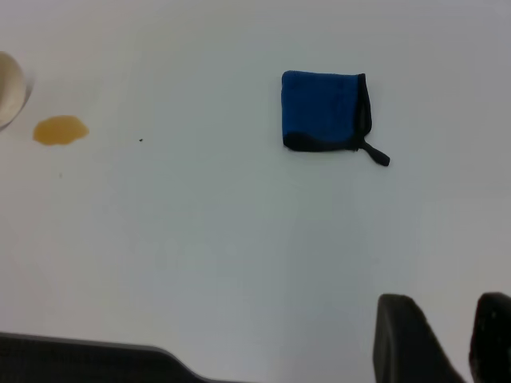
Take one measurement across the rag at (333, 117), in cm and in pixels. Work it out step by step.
Real size ≈ 11.0 cm
Edge pixels: (282, 115), (371, 119)
Apparent size = sqrt((371 - 282)^2 + (119 - 115)^2) = 89 px
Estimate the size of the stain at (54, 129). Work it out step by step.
Real size ≈ 6.6 cm
Edge pixels: (32, 131), (88, 128)
Apparent size = sqrt((88 - 32)^2 + (131 - 128)^2) = 56 px
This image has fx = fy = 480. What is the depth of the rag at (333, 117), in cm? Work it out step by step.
Depth = focal length * real size / apparent size = 480 * 11.0 / 89 = 59.3 cm
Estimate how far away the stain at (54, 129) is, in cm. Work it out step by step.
Depth = focal length * real size / apparent size = 480 * 6.6 / 56 = 56.6 cm
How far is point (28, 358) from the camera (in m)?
0.453
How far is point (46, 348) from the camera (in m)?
0.458
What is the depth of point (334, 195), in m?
0.551
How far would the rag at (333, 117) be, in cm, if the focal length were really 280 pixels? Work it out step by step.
Depth = focal length * real size / apparent size = 280 * 11.0 / 89 = 34.6 cm
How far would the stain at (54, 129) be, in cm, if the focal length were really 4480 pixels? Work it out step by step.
Depth = focal length * real size / apparent size = 4480 * 6.6 / 56 = 528.0 cm
